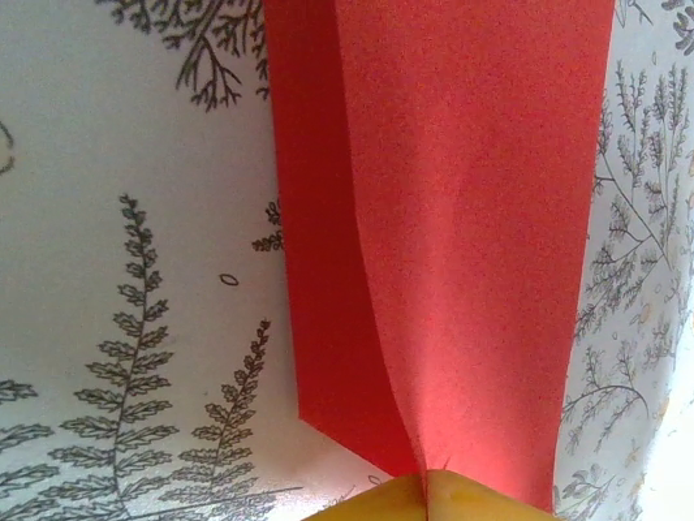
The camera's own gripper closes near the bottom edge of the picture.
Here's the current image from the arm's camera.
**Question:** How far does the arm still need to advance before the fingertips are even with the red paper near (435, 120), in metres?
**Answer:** About 0.034 m, forward only.

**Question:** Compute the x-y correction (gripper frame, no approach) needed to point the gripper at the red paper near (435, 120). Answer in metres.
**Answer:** Move the gripper 0.001 m right and 0.063 m up.

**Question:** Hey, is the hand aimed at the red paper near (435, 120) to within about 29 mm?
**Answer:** No

